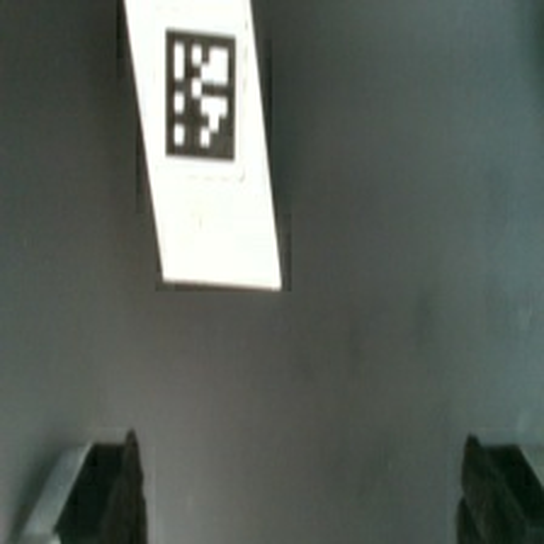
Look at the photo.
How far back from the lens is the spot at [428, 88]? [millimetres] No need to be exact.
154mm
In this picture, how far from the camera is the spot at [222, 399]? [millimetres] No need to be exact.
156mm
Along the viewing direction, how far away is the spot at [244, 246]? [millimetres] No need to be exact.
117mm
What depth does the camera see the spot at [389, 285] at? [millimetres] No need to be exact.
159mm
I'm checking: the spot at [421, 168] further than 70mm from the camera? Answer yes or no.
yes
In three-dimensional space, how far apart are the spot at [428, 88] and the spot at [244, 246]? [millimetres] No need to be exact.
88mm
